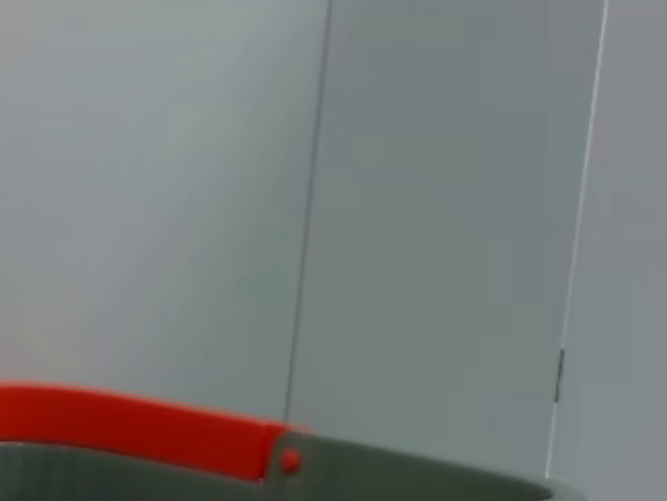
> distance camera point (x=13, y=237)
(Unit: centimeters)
52.8 cm.
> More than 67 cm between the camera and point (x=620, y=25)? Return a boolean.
True
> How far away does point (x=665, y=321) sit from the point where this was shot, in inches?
38.2 in.
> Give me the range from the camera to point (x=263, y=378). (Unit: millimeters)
676 mm.
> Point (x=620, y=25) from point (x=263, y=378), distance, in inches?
18.8 in.
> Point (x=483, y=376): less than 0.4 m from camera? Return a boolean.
False
